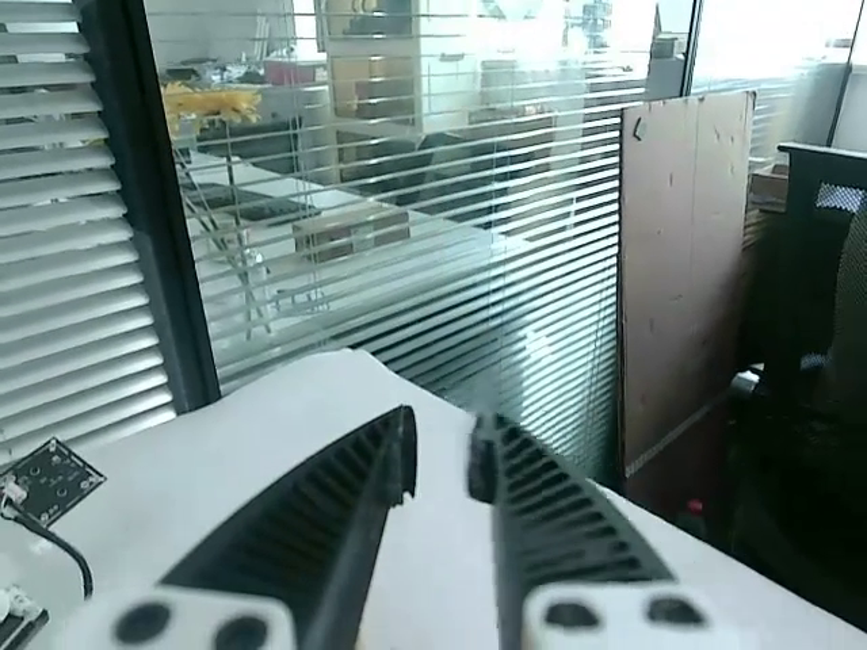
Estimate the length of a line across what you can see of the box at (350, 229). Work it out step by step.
Physical size ≈ 5.6 cm
Edge pixels: (345, 206), (356, 251)
Apparent size = √((356 - 345)² + (251 - 206)²) = 46 px
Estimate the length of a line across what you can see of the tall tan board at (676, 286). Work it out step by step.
Physical size ≈ 66.4 cm
Edge pixels: (666, 435), (689, 98)
Apparent size = √((689 - 666)² + (435 - 98)²) = 338 px
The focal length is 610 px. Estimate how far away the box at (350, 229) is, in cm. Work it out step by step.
Depth = focal length · physical size / apparent size = 610 · 5.6 / 46 = 74.3 cm
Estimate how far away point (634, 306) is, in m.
1.091
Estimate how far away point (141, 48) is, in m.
0.516
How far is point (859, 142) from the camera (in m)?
1.698
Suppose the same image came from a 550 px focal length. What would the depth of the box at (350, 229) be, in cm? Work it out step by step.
Depth = focal length · physical size / apparent size = 550 · 5.6 / 46 = 67.0 cm
